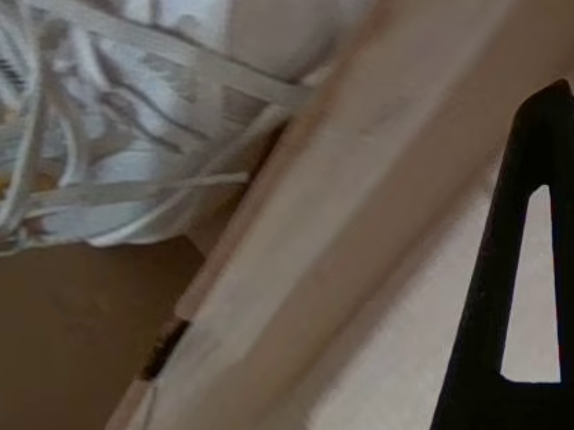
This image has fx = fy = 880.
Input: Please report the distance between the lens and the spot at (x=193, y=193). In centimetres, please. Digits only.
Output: 30.5
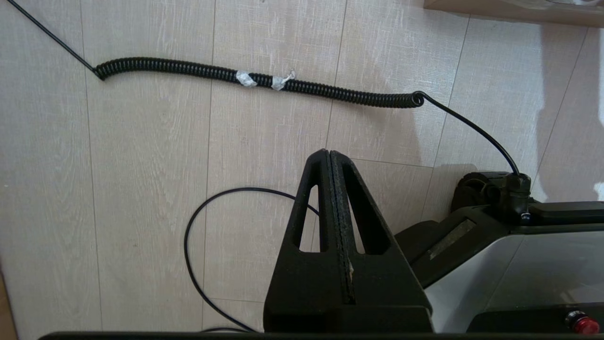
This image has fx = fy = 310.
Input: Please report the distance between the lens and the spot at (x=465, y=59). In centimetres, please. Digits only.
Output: 51.8
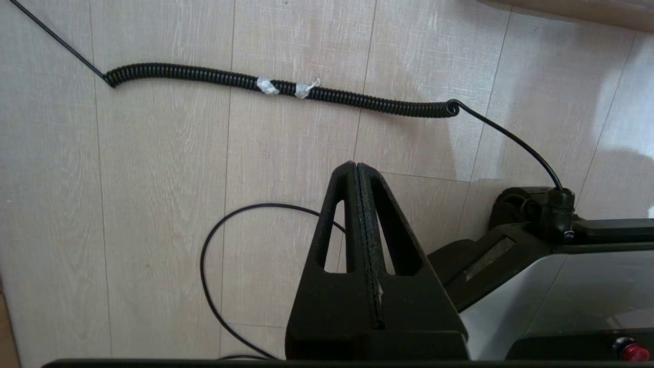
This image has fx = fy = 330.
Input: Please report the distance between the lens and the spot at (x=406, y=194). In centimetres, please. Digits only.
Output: 57.1
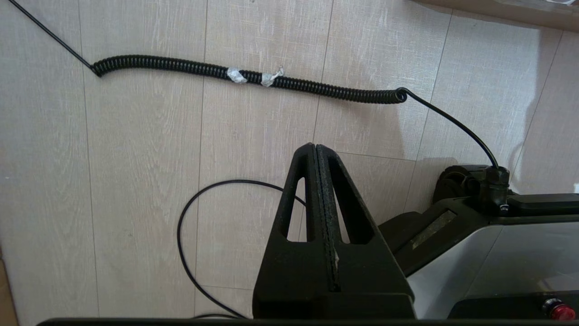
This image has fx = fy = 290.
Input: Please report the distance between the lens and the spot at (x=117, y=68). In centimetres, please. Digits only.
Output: 49.1
